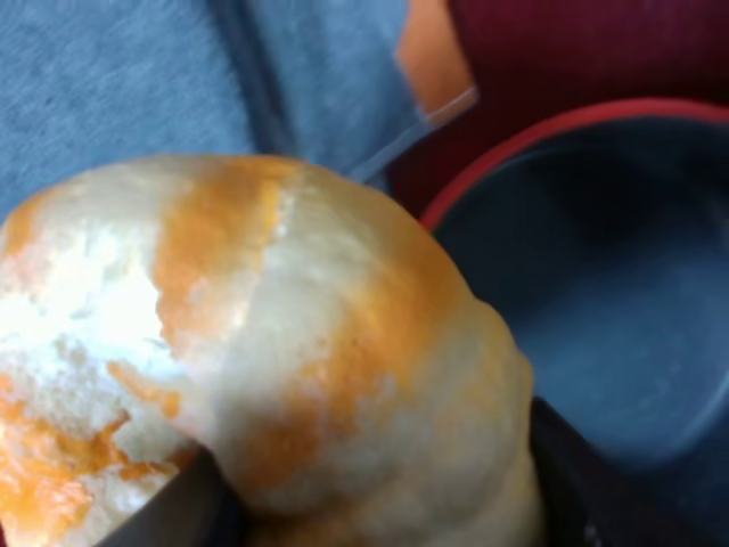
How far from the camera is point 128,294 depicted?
8.6cm

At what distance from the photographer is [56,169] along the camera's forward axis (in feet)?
0.687

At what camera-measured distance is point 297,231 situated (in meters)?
0.088

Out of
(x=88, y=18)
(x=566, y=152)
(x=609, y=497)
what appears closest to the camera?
(x=609, y=497)

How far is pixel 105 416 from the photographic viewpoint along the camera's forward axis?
3.65 inches

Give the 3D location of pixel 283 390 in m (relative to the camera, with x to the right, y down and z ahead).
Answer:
(-0.010, 0.013, 0.081)

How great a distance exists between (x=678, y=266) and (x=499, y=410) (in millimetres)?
188

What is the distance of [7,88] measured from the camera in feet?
0.670

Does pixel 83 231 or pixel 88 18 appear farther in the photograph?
pixel 88 18

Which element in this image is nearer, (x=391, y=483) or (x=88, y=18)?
(x=391, y=483)

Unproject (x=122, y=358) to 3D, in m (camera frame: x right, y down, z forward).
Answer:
(-0.031, 0.010, 0.088)

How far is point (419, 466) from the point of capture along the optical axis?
0.281 ft

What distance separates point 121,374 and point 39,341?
14 mm

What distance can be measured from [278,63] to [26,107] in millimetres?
76

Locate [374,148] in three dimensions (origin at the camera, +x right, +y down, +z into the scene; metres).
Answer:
(0.001, -0.044, 0.238)

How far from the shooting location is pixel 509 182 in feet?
0.804

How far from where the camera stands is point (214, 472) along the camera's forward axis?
0.279ft

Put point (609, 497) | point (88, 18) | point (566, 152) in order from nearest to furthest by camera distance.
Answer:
point (609, 497)
point (88, 18)
point (566, 152)

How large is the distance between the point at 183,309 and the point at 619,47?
209 millimetres

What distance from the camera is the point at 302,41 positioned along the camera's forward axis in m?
0.225

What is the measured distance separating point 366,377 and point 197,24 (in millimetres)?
153

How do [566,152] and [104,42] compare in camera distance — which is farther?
[566,152]

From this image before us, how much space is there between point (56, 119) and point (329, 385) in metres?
0.164
